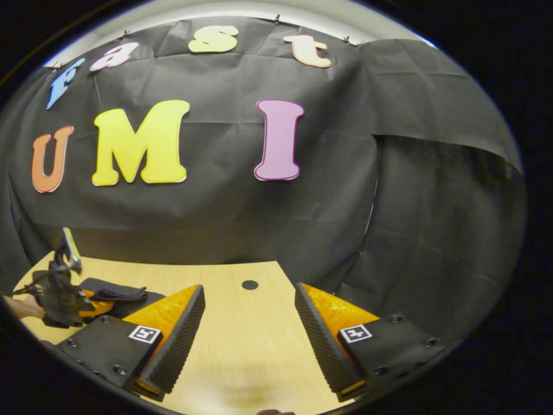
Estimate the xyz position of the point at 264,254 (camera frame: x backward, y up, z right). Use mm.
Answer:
(-783, -231, -50)

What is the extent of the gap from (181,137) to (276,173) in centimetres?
38.6

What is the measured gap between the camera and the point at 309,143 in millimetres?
708

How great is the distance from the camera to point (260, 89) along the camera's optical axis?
608mm

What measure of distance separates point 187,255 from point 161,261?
13.2cm

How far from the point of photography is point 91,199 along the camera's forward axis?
0.474 metres

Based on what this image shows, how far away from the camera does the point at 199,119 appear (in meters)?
0.567

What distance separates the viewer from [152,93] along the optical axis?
0.471 metres

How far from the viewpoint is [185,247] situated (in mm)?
673

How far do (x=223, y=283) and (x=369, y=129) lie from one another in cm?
103.4

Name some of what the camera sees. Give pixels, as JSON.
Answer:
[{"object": "jeans", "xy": [113, 290]}]

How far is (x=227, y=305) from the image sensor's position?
1.681 ft

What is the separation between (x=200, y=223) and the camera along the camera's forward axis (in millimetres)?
668

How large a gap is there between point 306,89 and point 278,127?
270mm

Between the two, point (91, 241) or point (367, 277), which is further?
point (367, 277)

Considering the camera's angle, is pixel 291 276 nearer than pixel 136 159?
No

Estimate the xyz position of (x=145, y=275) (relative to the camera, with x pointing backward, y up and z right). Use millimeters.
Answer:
(-577, -319, -528)
